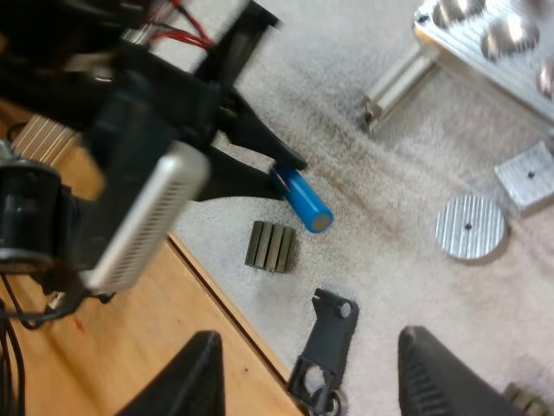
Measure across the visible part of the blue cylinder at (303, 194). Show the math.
Real size: about 1.8 cm
Endpoints: (290, 205), (312, 188)
Size in the image = sqrt((312 - 290)^2 + (205 - 188)^2) = 28 px
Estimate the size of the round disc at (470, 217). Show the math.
Real size: about 5.0 cm
Endpoints: (470, 194), (470, 260)
Size in the image = 260 - 194 = 66 px
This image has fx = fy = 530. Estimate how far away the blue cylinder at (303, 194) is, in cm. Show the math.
Distance = focal length * real size / size in the image = 530 * 1.8 / 28 = 34.1 cm
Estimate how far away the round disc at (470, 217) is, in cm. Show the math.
Distance = focal length * real size / size in the image = 530 * 5.0 / 66 = 40.2 cm
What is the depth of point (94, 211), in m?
0.25
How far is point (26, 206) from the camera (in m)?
0.47
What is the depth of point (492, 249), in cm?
38.0
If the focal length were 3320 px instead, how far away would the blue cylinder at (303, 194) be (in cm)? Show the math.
Distance = focal length * real size / size in the image = 3320 * 1.8 / 28 = 213.4 cm
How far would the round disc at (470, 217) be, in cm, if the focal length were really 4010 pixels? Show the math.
Distance = focal length * real size / size in the image = 4010 * 5.0 / 66 = 303.8 cm
